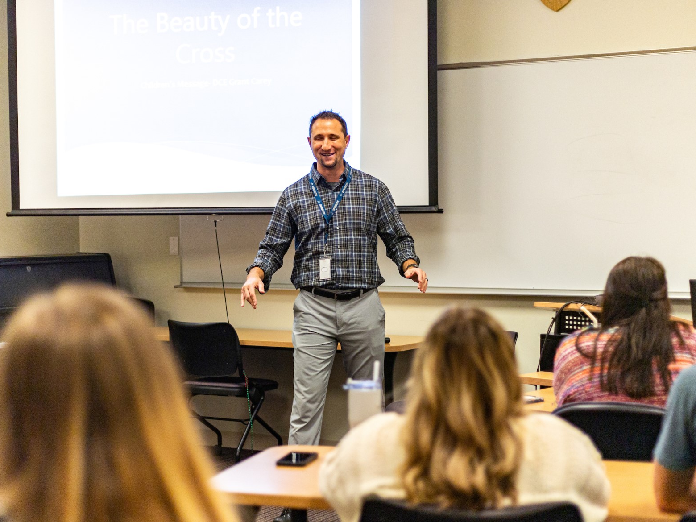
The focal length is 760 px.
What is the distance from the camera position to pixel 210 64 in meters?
4.35

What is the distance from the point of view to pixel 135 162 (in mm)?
4499

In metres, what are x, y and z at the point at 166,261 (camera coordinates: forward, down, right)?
(4.91, 0.00, -1.18)

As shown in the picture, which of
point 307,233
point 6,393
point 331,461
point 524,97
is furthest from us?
point 524,97

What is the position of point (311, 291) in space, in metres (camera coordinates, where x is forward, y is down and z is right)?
(3.39, 0.14, -0.17)

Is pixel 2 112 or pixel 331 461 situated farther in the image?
pixel 2 112

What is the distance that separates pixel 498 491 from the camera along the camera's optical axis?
3.73ft

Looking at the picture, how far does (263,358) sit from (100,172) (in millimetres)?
1508

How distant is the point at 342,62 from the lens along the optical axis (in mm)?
4125

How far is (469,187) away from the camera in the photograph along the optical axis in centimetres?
419

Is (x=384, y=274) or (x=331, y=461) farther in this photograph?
(x=384, y=274)

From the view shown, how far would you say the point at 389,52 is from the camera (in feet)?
13.3

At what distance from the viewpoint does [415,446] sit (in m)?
1.17

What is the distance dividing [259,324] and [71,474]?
4.02 m

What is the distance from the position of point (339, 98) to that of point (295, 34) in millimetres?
448

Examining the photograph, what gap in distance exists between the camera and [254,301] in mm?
3147

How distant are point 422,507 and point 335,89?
328cm

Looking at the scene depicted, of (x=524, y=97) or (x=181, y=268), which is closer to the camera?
(x=524, y=97)

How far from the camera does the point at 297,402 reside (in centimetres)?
336

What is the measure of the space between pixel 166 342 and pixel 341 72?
5.80 ft

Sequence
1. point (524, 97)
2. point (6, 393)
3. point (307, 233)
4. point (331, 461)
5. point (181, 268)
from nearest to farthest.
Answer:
1. point (6, 393)
2. point (331, 461)
3. point (307, 233)
4. point (524, 97)
5. point (181, 268)

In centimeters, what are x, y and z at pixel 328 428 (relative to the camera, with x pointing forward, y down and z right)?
(459, 102, -12)

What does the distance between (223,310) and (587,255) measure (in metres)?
2.22
